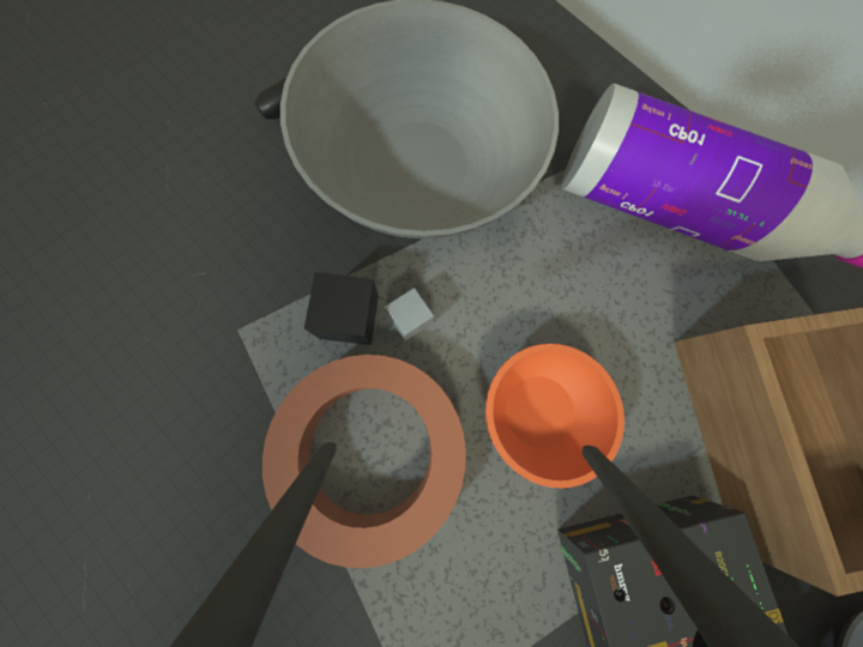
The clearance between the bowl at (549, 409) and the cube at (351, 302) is 3.1 inches.
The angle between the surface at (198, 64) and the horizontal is 0°.
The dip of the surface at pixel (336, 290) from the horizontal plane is 0°.
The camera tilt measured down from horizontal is 77°.
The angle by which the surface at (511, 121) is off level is 53°.
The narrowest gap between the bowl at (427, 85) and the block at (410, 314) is 1.2 inches.
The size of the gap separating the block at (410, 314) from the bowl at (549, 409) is 2.0 inches.
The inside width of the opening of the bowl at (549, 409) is 2.9 inches.
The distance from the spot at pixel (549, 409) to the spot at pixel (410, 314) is 4.3 inches.
